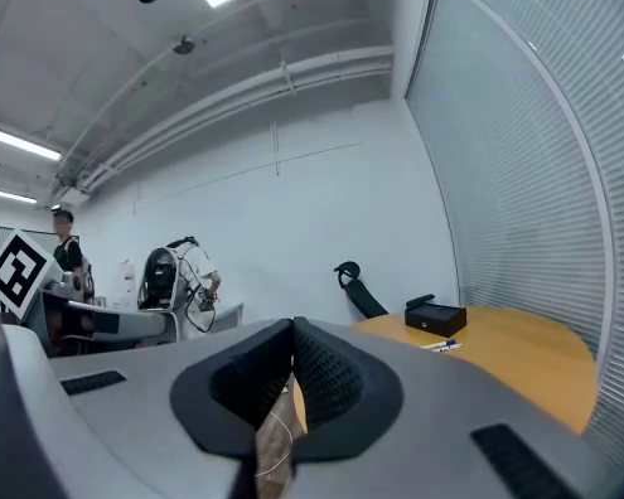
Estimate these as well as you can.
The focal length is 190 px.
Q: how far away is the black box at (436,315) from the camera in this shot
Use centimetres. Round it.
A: Approximately 85 cm
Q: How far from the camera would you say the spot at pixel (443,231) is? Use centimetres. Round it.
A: Approximately 154 cm
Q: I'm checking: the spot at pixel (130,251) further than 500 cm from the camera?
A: No
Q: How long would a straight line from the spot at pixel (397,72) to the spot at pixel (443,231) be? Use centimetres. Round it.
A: Approximately 160 cm
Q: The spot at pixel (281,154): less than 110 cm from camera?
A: No
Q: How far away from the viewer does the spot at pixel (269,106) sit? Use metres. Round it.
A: Approximately 1.99 m
